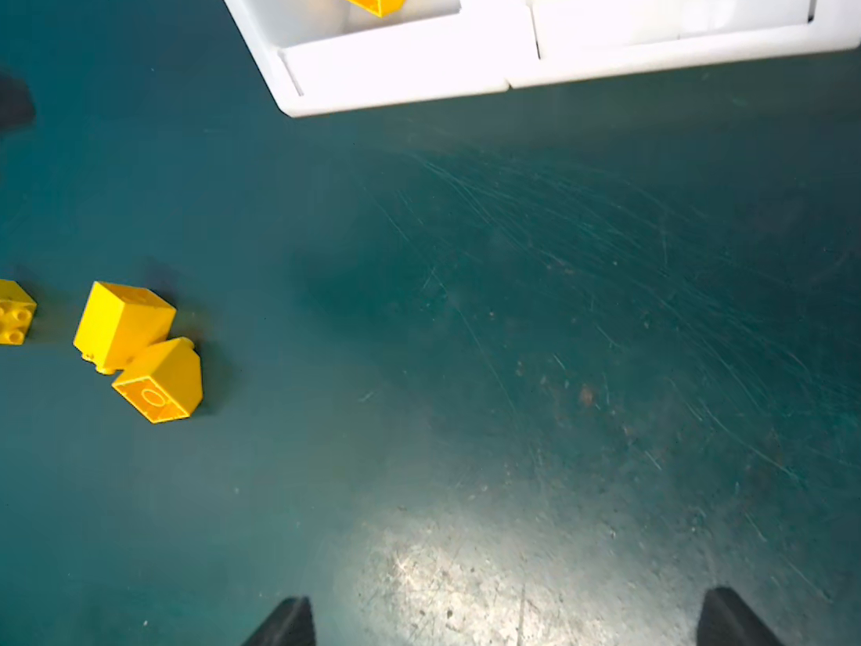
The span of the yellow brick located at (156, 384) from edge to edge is 4 cm.
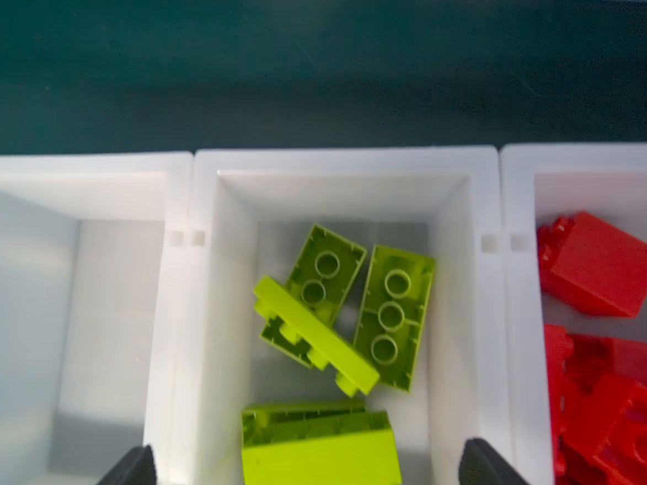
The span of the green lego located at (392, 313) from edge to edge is 3 cm.
